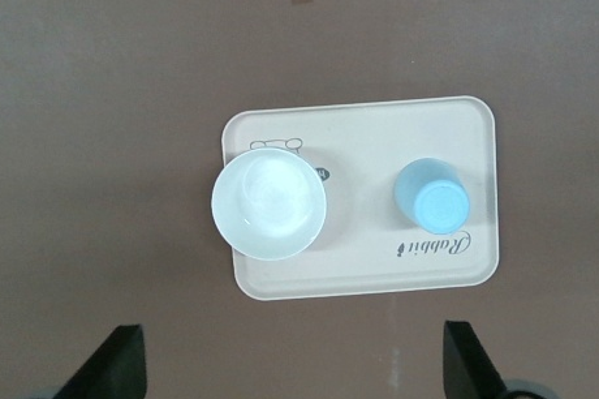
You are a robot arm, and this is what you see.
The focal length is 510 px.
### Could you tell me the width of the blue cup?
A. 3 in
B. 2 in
A. 3 in

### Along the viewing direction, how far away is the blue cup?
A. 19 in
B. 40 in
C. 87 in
A. 19 in

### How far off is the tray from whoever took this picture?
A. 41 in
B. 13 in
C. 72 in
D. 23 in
D. 23 in

